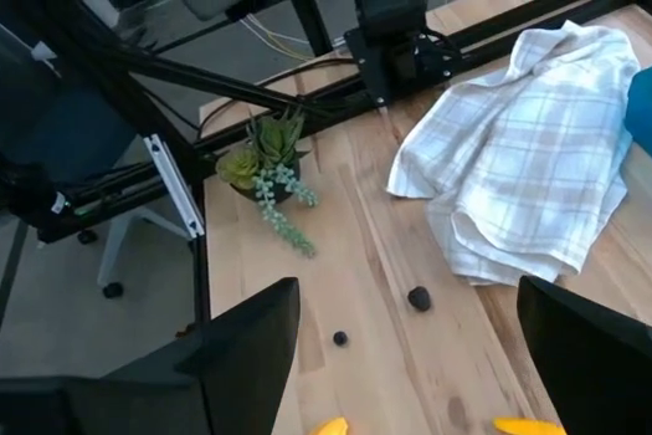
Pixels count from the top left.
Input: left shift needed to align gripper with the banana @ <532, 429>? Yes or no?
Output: No
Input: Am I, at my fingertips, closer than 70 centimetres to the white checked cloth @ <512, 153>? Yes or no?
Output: Yes
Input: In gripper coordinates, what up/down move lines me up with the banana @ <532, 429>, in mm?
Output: 240 millimetres down
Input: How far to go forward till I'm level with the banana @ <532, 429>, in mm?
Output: 172 millimetres
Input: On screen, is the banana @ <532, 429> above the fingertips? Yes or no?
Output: No
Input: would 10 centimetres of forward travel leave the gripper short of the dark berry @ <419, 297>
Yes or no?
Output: Yes
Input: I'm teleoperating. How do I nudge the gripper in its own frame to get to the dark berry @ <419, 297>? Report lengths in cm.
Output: 3.6 centimetres to the right, then 17.2 centimetres down, then 28.4 centimetres forward
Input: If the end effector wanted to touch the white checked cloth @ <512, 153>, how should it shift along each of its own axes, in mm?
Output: 157 millimetres to the right, then 38 millimetres down, then 400 millimetres forward
